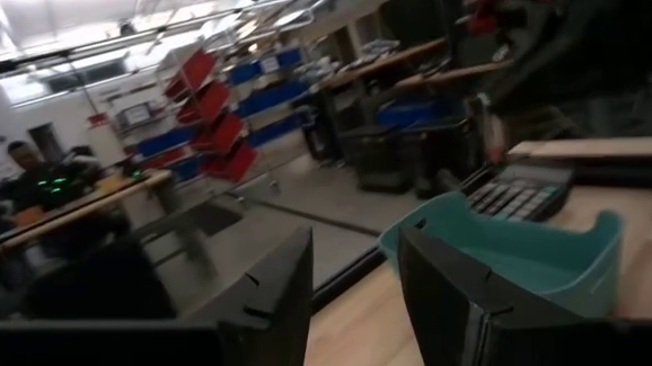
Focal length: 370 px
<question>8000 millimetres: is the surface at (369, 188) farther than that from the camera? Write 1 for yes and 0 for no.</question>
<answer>0</answer>
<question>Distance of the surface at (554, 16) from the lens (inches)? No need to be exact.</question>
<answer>9 inches from the camera.</answer>
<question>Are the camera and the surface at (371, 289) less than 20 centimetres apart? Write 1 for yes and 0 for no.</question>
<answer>0</answer>
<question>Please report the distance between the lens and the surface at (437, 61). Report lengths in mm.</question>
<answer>3198 millimetres, roughly.</answer>
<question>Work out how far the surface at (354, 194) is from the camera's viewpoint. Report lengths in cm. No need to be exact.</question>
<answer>Estimated at 325 centimetres.</answer>
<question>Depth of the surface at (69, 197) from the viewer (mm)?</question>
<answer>Close to 2483 millimetres.</answer>
